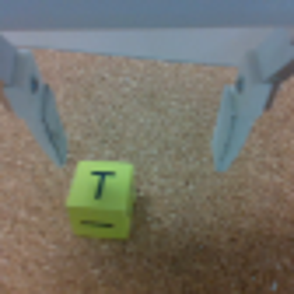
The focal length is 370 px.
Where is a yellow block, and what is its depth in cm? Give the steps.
Position in the image: (106, 197)
Edge pixels: (101, 162), (101, 236)
Size in the image = 236 - 162 = 74 px
Real size: about 4.5 cm
Distance = focal length * real size / size in the image = 370 * 4.5 / 74 = 22.5 cm
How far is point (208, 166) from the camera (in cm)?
27.1
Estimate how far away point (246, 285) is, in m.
0.212
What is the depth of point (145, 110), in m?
0.312
